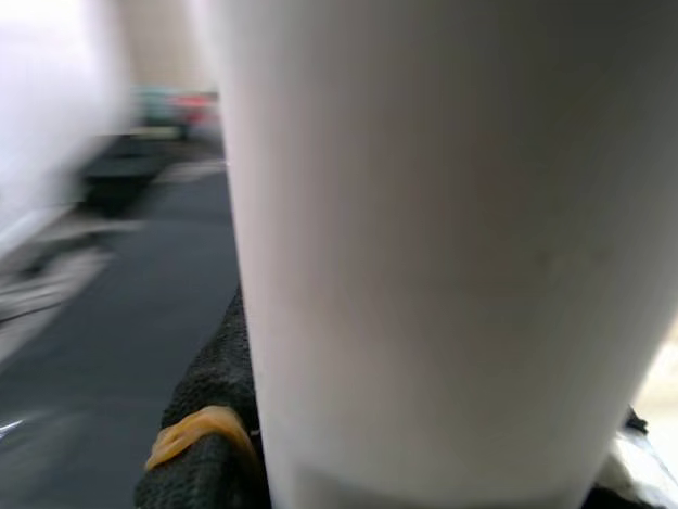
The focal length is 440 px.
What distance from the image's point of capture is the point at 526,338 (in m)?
0.051

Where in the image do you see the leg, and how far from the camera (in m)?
(426, 243), 0.050 m

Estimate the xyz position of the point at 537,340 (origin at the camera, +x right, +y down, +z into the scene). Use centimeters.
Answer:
(2.3, 1.0, 5.1)

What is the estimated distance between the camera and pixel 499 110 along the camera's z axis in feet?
0.145

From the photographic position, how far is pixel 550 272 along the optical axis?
4.8cm

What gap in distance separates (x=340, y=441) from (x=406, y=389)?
0.050 ft

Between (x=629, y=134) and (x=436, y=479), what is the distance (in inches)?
1.98

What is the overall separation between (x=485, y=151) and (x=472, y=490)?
0.049 meters

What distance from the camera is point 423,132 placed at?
0.151ft

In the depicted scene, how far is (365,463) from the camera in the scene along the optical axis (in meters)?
0.064

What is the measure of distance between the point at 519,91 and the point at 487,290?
2.2 cm

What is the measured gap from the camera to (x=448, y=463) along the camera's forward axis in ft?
0.202

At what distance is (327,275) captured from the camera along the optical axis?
53 millimetres

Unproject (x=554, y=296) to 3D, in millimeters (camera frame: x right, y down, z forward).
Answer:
(24, 5, 49)

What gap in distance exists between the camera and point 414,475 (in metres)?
0.063
